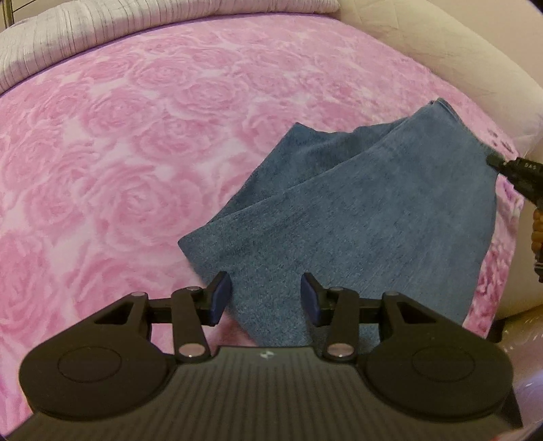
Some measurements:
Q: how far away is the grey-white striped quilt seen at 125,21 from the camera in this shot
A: 43.1 centimeters.
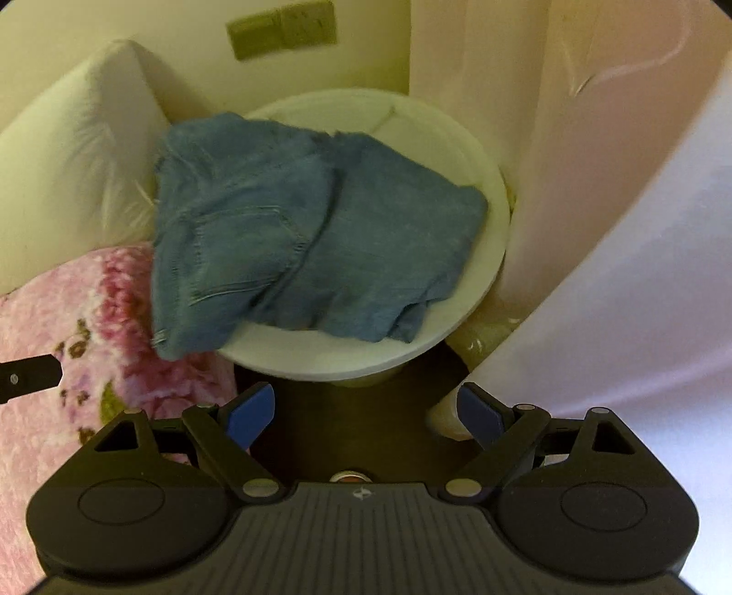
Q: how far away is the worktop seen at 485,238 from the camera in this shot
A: 37.0 centimeters.
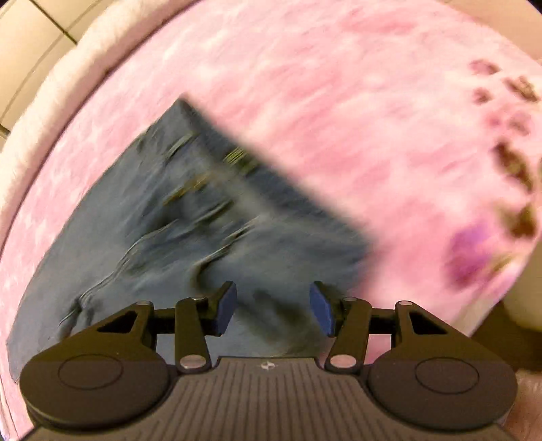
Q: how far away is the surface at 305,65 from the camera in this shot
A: 26.5 centimeters.
